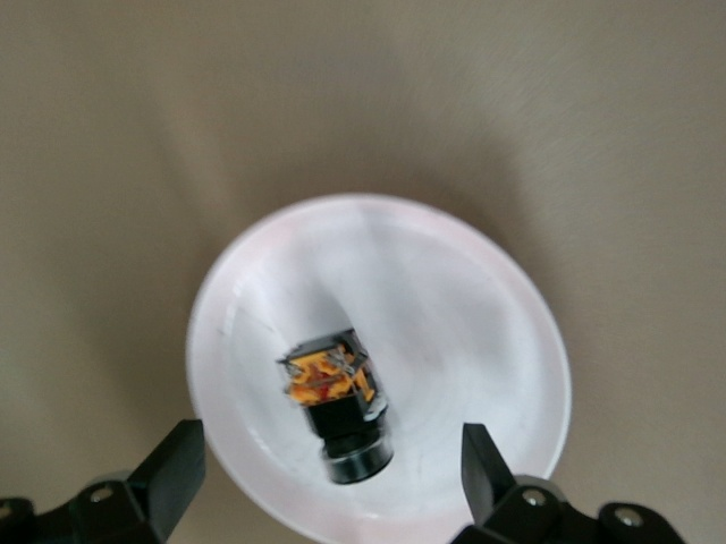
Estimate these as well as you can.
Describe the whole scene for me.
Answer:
A round white plate or shallow bowl sits on a plain beige-brown surface, with a small black and orange component lying in it. Two black gripper fingers reach in from the bottom corners. The image is a bit blurry and nothing else is on the surface.
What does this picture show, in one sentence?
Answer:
A wrist camera view of a small black and orange part resting in a white round dish, with black gripper fingers at the bottom edge.
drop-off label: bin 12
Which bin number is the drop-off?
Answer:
Bin 12
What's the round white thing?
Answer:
A plate or shallow bowl
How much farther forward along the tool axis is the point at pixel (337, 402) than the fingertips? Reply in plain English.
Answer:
The gripper's remaining advance to be level with the point at pixel (337, 402) is 0.029 meters.
